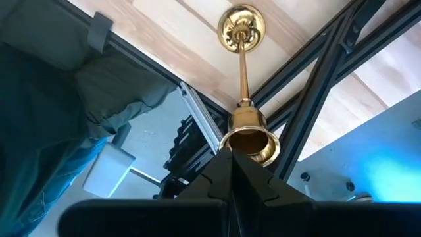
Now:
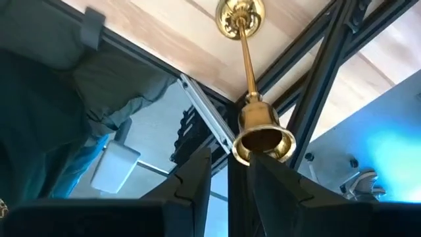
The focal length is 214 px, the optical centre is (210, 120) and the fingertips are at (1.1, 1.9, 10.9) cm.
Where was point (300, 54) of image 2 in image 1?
[296, 72]
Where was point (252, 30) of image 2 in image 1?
[252, 44]
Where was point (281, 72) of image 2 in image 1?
[276, 87]
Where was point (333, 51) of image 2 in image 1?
[327, 69]
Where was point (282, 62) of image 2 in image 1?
[278, 78]
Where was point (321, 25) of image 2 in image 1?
[318, 44]
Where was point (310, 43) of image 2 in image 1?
[307, 61]
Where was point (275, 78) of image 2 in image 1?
[270, 94]
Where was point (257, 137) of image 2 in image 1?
[245, 140]
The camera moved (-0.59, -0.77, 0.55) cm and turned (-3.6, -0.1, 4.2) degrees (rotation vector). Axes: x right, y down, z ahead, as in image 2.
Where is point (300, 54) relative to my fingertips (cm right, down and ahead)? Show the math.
Match in image 1: (296, 72)
Lens distortion: small
With the camera's turn undone = (296, 72) rotated by (3.6, 0.1, -4.2) degrees = (294, 51)
Shift in x = 294 - 300 = -6 px, too small to triangulate
Estimated depth ≈ 31.1 cm
Right of the camera = (x - centre x) · depth / focal length = (300 - 210) · 31.1 / 214 = 13.1 cm
Down from the camera = (y - centre y) · depth / focal length = (54 - 120) · 31.1 / 214 = -9.6 cm
Offset = (right, down, depth) - fingertips = (13.1, -9.6, 31.1) - (1.1, 1.9, 10.9) = (12.0, -11.5, 20.2) cm
If I closed now, would that point be between the fingertips? no
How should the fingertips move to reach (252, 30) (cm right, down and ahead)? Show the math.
Match in image 1: (252, 44)
Lens distortion: small
With the camera's turn undone = (252, 44) rotated by (3.6, 0.1, -4.2) degrees = (247, 25)
Shift in x = 247 - 252 = -5 px, too small to triangulate
Estimated depth ≈ 29.2 cm
Right of the camera = (x - centre x) · depth / focal length = (252 - 210) · 29.2 / 214 = 5.7 cm
Down from the camera = (y - centre y) · depth / focal length = (30 - 120) · 29.2 / 214 = -12.3 cm
Offset = (right, down, depth) - fingertips = (5.7, -12.3, 29.2) - (1.1, 1.9, 10.9) = (4.6, -14.2, 18.3) cm
If I closed now, would that point be between the fingertips? no
